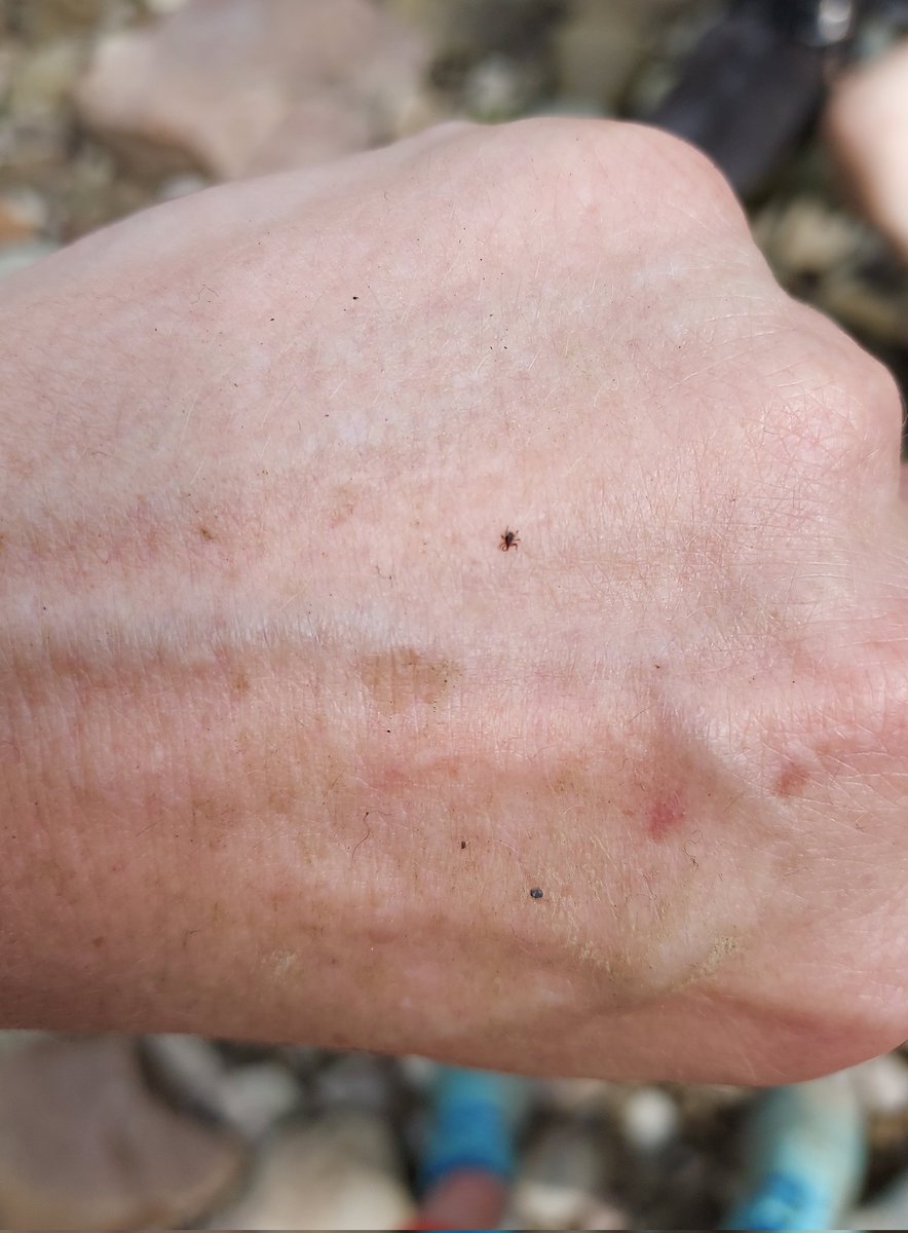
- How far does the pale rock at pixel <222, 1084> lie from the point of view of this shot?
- 19.8 inches.
